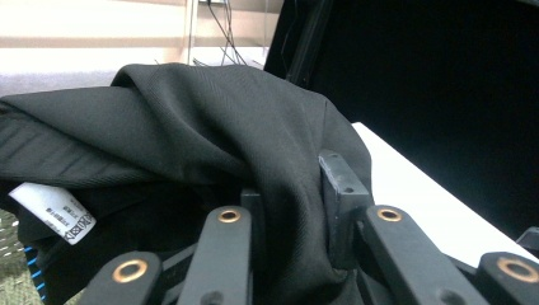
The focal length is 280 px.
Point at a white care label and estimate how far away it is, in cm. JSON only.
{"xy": [55, 211], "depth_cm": 9.6}
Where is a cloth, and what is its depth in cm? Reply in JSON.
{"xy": [210, 121], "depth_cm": 9.1}
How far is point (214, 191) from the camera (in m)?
0.100
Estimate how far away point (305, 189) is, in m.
0.086
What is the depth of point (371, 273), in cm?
6.7
